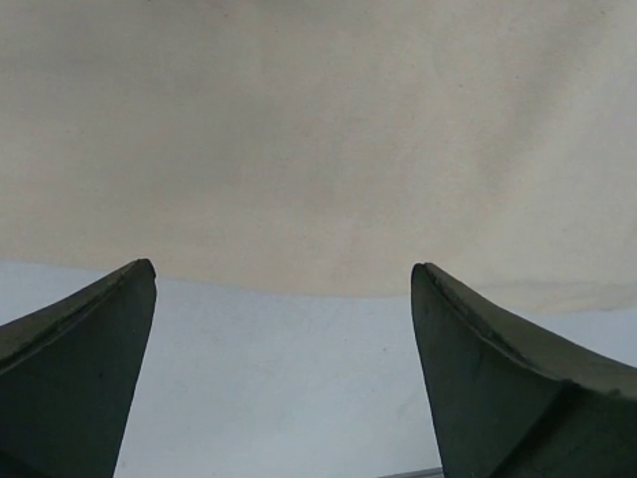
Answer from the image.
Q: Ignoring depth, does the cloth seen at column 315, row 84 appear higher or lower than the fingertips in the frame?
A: higher
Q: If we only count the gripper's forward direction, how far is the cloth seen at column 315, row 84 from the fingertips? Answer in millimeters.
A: 100
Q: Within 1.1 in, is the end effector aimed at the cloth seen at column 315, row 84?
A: yes
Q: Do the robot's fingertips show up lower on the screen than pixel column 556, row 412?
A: no
